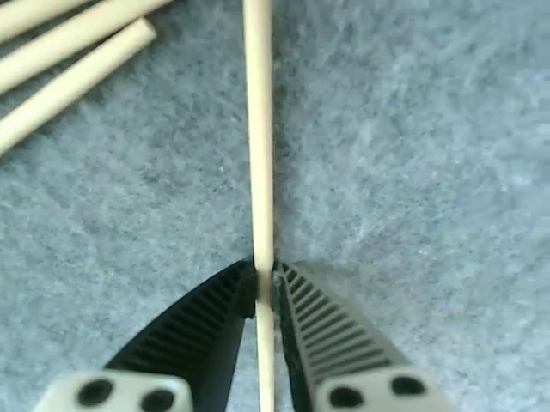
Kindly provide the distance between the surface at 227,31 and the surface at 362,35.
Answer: ~0.028 metres
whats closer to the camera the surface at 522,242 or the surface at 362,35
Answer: the surface at 362,35
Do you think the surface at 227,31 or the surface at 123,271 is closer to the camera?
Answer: the surface at 227,31
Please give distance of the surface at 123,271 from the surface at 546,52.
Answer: ~0.120 metres
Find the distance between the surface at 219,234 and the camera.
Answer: ~0.107 metres
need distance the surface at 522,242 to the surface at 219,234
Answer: ~0.085 metres
